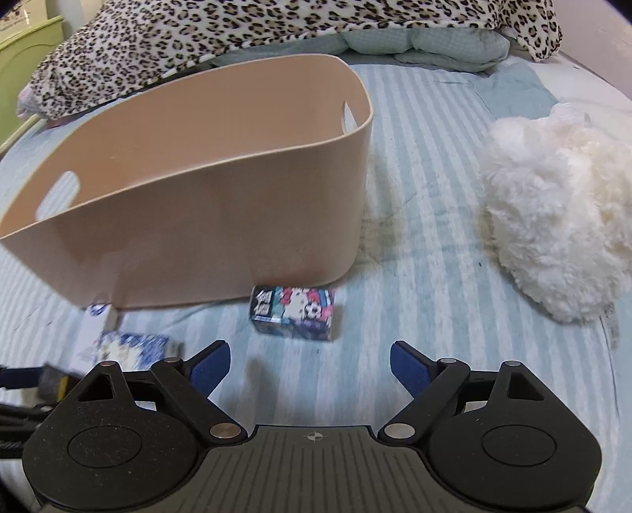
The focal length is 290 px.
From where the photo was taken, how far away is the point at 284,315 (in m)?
0.17

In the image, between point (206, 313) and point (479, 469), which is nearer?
point (479, 469)

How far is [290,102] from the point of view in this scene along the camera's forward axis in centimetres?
25.7

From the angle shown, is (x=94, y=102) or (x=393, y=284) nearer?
(x=393, y=284)

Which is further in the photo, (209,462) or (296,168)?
(296,168)

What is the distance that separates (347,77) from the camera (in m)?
0.19

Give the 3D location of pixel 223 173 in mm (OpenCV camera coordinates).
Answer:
(-37, -42, 110)

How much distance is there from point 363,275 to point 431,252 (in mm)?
58

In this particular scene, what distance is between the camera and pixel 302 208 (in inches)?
5.32

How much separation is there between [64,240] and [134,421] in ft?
0.45

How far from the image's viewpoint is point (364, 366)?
17.5 centimetres

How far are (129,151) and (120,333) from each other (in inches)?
8.89

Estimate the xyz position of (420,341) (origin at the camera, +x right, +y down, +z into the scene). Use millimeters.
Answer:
(67, 42, 179)

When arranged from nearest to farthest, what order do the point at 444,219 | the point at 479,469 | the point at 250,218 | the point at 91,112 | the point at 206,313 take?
the point at 479,469 → the point at 250,218 → the point at 206,313 → the point at 444,219 → the point at 91,112

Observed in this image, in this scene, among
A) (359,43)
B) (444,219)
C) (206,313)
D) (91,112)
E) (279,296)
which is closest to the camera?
(279,296)

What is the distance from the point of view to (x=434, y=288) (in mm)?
198

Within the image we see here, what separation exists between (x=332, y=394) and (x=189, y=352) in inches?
3.94

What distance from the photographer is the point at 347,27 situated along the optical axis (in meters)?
0.42

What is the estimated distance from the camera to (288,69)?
0.753 ft

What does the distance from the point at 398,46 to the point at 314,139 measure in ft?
1.50

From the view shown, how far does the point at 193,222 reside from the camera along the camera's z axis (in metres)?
0.13

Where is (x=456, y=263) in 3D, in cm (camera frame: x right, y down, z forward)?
(10.7, -1.0, 20.7)

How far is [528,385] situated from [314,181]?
0.373ft
